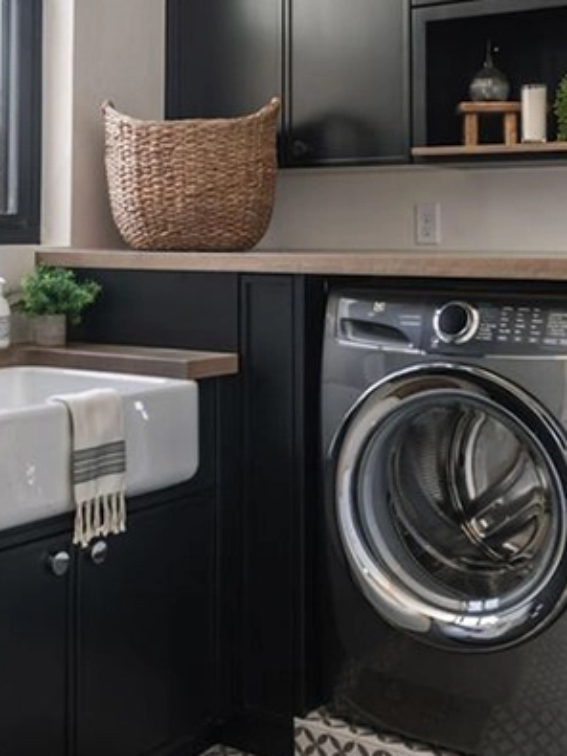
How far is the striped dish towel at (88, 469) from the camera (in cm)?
219.5
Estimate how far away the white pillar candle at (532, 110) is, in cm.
283.0
